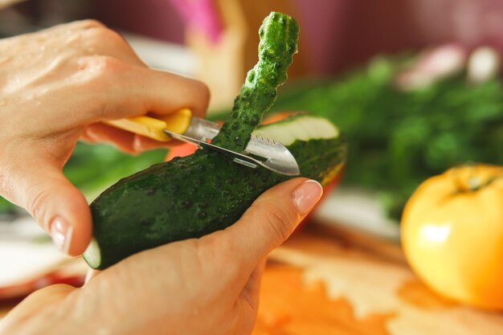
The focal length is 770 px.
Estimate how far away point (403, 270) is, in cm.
54.7
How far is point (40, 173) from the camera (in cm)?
36.7
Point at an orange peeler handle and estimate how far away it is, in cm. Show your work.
Position in the image: (155, 124)
Endpoints: (104, 123), (190, 122)
Span in pixels = √((190 - 104)² + (123 - 122)²) = 86 px
True span ≈ 4.7 cm
Distance from the camera = focal length × true span / span in pixels = 770 × 4.7 / 86 = 42.1 cm
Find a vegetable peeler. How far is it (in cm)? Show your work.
Position in the image: (205, 134)
Endpoints: (104, 121), (296, 163)
Span in pixels = √((296 - 104)² + (163 - 121)²) = 197 px
True span ≈ 10.6 cm
Distance from the camera = focal length × true span / span in pixels = 770 × 10.6 / 197 = 41.4 cm
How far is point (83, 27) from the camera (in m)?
0.465
